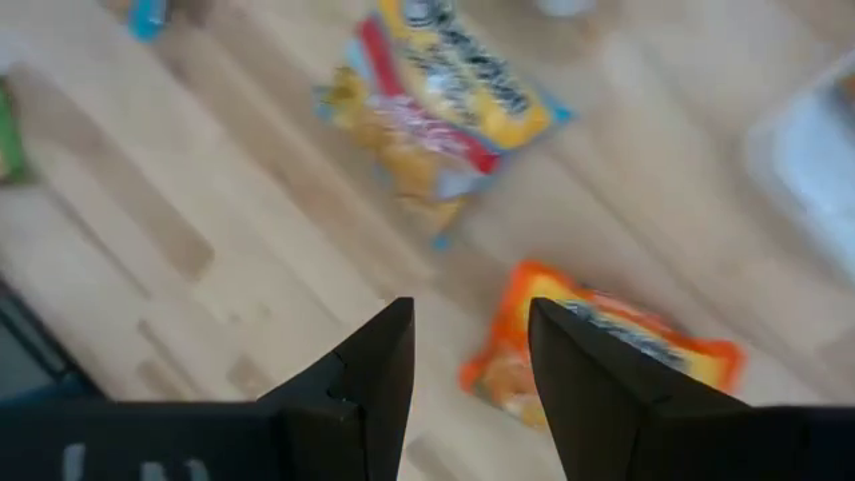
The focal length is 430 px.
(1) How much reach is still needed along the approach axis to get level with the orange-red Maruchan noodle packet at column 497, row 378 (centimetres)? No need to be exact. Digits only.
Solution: 14
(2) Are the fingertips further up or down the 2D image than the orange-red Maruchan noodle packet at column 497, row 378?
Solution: up
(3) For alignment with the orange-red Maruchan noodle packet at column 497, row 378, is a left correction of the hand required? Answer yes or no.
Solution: no
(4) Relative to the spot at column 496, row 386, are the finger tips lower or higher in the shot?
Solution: higher
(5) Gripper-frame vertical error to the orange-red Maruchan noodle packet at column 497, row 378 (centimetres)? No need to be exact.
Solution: 13 down
